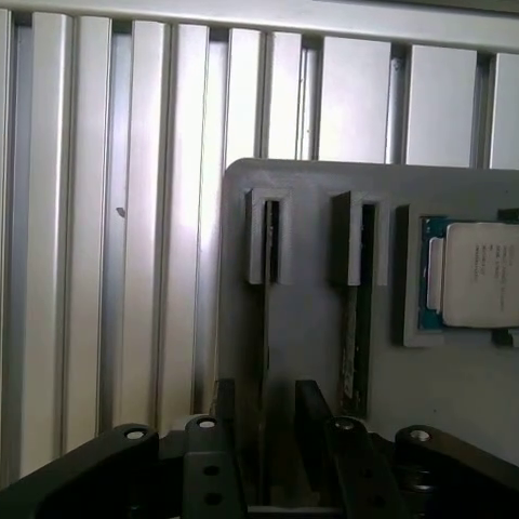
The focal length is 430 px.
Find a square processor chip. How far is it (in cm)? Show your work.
Pixel: (480, 265)
Edges: (480, 327), (483, 221)
Size in the image = √((483 - 480)² + (327 - 221)²) = 106 px
Real size ≈ 4.3 cm
Depth = focal length · real size / size in the image = 430 · 4.3 / 106 = 17.4 cm
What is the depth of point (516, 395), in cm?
18.8
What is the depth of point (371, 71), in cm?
18.5
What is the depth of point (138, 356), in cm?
18.3
